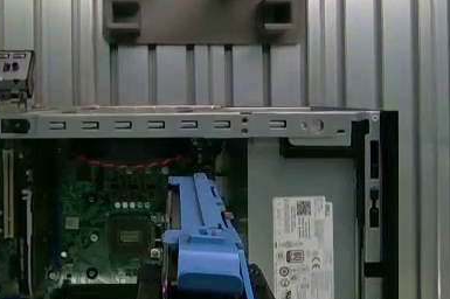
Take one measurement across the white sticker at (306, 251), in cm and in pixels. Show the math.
Real span: about 4.2 cm
Edge pixels: (274, 251), (333, 251)
Apparent span = 333 - 274 = 59 px
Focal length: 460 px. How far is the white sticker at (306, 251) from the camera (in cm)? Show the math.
Distance = focal length * real span / apparent span = 460 * 4.2 / 59 = 32.7 cm
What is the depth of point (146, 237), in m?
0.463
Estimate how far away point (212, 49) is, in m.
0.481
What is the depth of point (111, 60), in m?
0.481
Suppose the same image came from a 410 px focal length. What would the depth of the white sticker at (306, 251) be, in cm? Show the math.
Distance = focal length * real span / apparent span = 410 * 4.2 / 59 = 29.2 cm
